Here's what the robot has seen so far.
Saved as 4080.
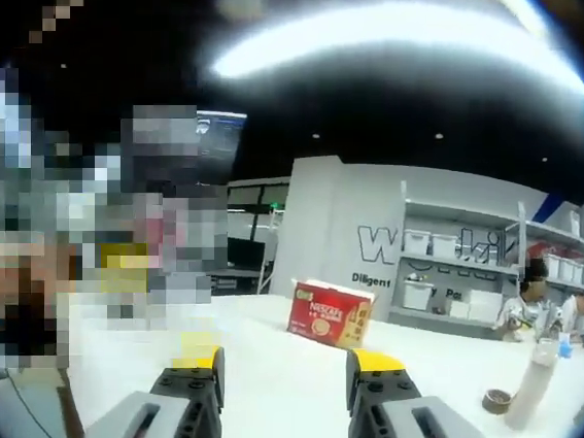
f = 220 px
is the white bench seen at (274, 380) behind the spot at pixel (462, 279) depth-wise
nope
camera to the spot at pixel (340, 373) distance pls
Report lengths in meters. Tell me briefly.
0.39m from the camera.
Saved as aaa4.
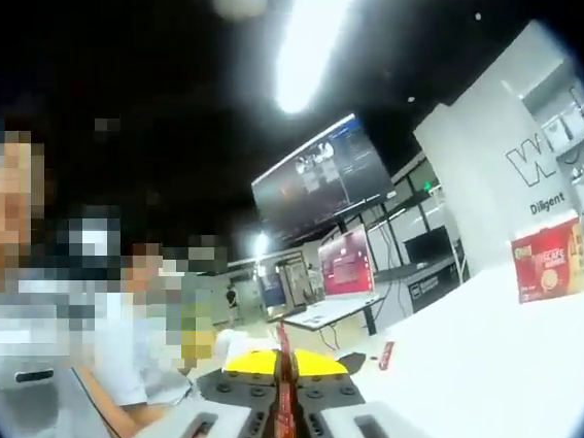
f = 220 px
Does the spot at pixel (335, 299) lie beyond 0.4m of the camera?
yep
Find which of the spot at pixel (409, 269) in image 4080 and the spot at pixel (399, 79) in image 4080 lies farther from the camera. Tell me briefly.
My answer is the spot at pixel (409, 269) in image 4080.
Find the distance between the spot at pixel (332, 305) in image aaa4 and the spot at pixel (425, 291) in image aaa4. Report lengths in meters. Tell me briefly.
They're about 1.88m apart.
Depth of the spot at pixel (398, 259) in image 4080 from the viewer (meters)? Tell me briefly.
Approximately 1.95m.
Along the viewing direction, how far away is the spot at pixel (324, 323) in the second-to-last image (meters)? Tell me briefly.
Its depth is about 0.60m.
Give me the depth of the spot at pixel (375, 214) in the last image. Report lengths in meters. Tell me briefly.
It's roughly 4.71m from the lens.
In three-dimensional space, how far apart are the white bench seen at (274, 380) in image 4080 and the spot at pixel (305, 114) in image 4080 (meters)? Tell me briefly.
Somewhere around 2.68m.
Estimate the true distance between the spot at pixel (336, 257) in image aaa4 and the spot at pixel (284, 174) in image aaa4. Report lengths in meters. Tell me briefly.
That's roughly 0.41m.
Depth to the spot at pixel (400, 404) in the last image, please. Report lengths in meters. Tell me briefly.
Looks like 0.22m.
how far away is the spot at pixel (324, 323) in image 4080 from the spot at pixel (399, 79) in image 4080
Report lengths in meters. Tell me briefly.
roughly 2.16m
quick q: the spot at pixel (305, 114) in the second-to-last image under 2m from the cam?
nope
